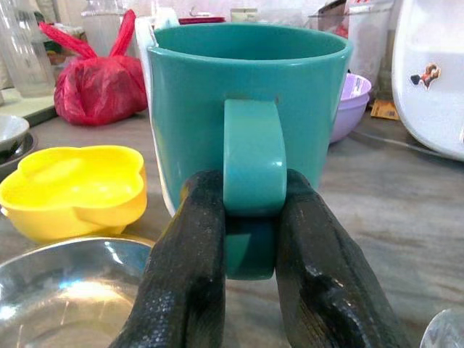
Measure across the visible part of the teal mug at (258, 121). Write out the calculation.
Physical size ≈ 7.1 cm
Edge pixels: (152, 113), (331, 127)
Size in pixels = √((331 − 152)² + (127 − 113)²) = 180 px
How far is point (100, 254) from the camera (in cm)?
19.2
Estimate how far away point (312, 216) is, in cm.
6.8
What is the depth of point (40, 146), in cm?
43.4
